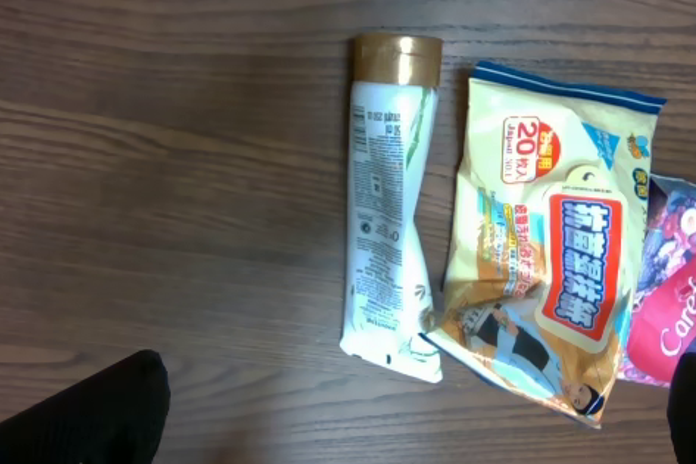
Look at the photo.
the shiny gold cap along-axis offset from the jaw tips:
18.4 cm
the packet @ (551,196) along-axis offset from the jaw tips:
18.5 cm
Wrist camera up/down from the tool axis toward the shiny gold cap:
up
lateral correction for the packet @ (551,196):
right
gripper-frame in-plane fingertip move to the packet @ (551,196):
8.3 cm right, 4.4 cm down
